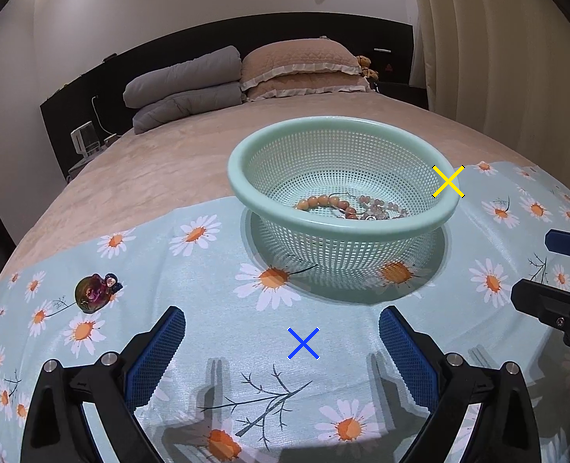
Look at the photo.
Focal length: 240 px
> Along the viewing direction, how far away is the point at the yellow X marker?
0.166 m
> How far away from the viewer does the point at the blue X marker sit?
0.150 m
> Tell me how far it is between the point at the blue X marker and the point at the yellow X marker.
0.172 m
